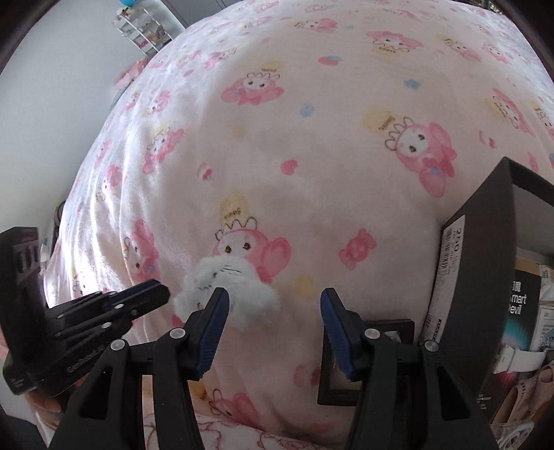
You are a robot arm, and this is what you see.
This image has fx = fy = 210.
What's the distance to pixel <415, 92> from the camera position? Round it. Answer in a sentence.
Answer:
It's roughly 16 centimeters from the lens.
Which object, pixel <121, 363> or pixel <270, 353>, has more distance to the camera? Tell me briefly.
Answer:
pixel <270, 353>
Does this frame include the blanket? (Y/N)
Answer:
Y
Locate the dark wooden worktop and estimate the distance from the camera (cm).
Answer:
No dark wooden worktop in view, so I can't say.
